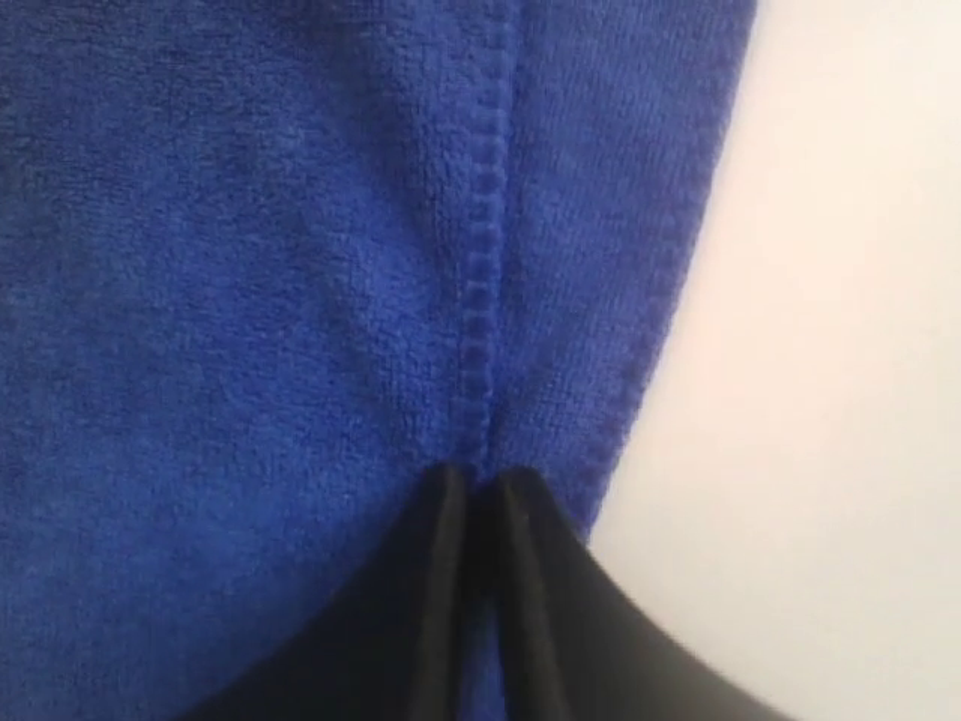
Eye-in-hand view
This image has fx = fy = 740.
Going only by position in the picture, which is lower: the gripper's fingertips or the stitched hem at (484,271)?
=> the gripper's fingertips
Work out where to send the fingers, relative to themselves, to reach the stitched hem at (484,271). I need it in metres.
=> right: 0.001 m; up: 0.042 m; forward: 0.002 m
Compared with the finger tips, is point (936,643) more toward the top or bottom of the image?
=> bottom
